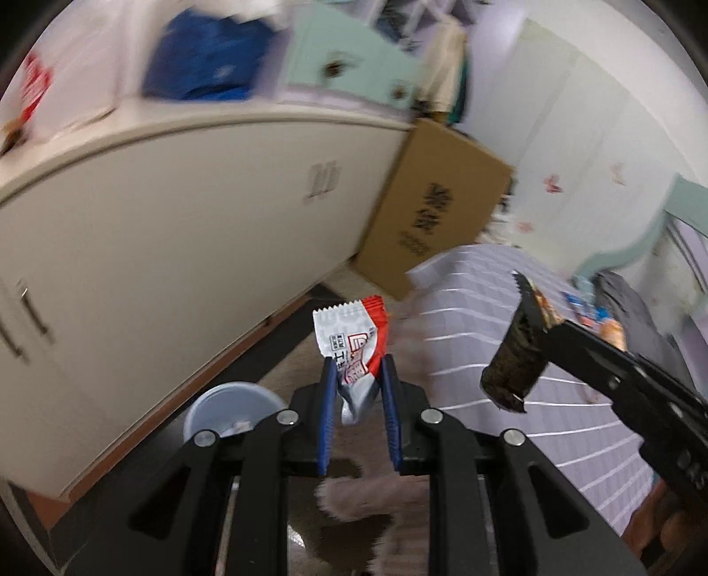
**need distance the pale blue trash bin at x=229, y=409 to the cardboard box at x=429, y=209
Answer in cm. Tell me briefly.**
approx 102.7 cm

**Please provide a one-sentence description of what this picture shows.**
A wide-angle view of a room shows a gripper with a small red and white packet between its fingers, alongside white cabinets, a cardboard box, a pale blue bin and a bed with a grey sheet patterned with white lines.

**does the dark wrapper at x=516, y=355 sit further than 30 cm away from the lens
Answer yes or no.**
no

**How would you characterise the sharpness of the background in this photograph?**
Soft and somewhat blurry

**Which is closer to where the photo was taken from, point x=229, y=365 or the white-and-red snack wrapper at x=352, y=341? Reply in plain English.**
The white-and-red snack wrapper at x=352, y=341, by the look of it.

**What's the depth to the pale blue trash bin at x=229, y=409, in cm? Answer in a sentence.**
It's 60.5 cm away.

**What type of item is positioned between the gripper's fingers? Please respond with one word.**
Packet

